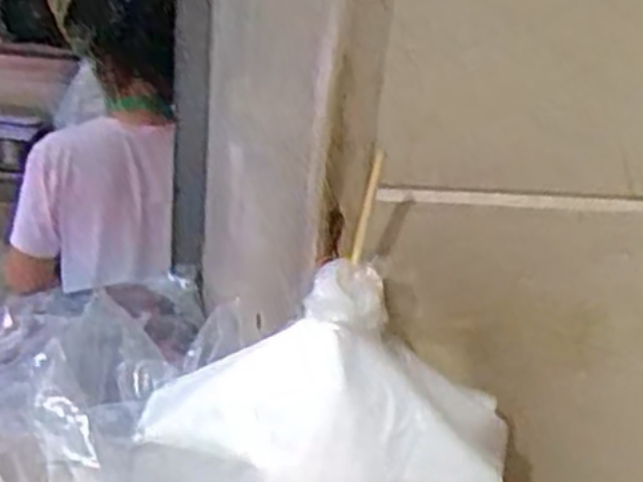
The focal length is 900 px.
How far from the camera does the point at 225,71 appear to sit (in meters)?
1.069

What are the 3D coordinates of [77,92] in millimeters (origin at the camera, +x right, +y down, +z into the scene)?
(-646, -392, 2617)

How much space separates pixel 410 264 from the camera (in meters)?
0.513

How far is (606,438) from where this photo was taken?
1.854 feet

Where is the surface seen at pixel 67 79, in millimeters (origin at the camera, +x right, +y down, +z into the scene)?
(-671, -425, 2614)

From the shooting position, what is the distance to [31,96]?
2.648 metres

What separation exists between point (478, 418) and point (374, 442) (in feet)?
0.269

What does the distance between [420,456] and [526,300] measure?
13.4 cm

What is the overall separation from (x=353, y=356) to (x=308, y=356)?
24mm

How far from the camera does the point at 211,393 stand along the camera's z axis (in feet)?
1.574

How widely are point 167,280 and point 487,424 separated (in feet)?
1.849

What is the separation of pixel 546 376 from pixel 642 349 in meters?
0.065

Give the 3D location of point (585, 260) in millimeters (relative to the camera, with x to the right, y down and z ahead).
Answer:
(160, 11, 531)

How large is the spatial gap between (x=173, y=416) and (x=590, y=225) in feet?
0.859

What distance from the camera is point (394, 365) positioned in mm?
463

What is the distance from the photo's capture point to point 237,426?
0.467 metres

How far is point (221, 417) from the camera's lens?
1.545 feet

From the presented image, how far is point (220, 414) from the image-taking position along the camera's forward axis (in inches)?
18.60
